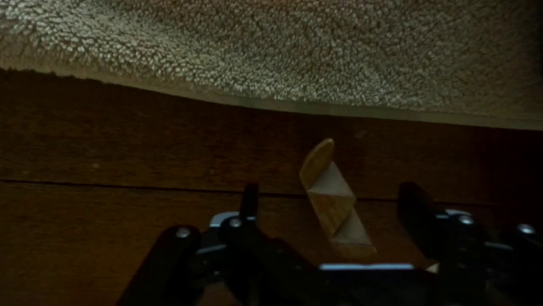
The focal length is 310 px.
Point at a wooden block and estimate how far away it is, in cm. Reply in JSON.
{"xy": [333, 208], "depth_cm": 18.2}
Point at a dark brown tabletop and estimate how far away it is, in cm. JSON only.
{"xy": [106, 140], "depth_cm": 16.5}
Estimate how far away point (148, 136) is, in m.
0.17
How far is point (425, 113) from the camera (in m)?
0.17
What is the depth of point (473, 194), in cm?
19.9
